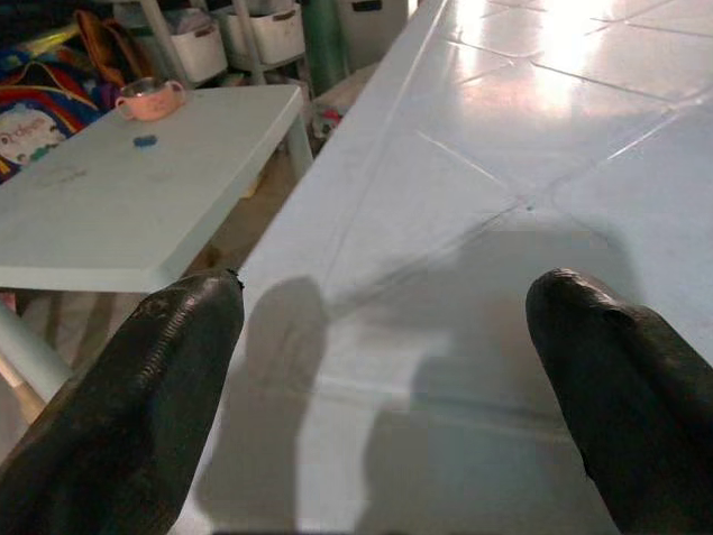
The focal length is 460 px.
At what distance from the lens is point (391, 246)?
0.499ft

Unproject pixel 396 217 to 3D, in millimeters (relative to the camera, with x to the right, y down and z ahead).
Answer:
(15, -18, 165)

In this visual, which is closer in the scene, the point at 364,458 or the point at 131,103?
the point at 364,458

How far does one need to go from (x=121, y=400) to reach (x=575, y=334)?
0.07 metres

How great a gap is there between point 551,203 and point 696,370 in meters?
0.10

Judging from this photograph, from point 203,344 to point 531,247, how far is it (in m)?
0.10

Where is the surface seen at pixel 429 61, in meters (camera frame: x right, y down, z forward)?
(0.048, -0.137, 0.300)

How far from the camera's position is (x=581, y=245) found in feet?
0.46

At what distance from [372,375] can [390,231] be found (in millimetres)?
60

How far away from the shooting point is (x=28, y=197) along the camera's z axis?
827 mm

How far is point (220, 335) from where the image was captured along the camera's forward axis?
88 mm

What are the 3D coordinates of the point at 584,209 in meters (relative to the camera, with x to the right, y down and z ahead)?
(0.077, -0.020, 0.152)

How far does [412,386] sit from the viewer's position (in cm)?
11.0

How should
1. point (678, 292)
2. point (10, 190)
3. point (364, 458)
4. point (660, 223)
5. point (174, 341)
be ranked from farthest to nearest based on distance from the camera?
1. point (10, 190)
2. point (660, 223)
3. point (678, 292)
4. point (364, 458)
5. point (174, 341)

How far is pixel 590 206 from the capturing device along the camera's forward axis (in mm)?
152

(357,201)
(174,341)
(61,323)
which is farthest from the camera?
(61,323)

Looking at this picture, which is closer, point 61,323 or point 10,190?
point 10,190

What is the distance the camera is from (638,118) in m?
0.20

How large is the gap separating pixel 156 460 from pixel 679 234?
0.498 feet

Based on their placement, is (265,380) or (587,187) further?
(587,187)

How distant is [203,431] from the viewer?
0.08 meters

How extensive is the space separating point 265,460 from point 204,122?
38.23 inches

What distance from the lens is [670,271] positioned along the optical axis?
0.415 ft
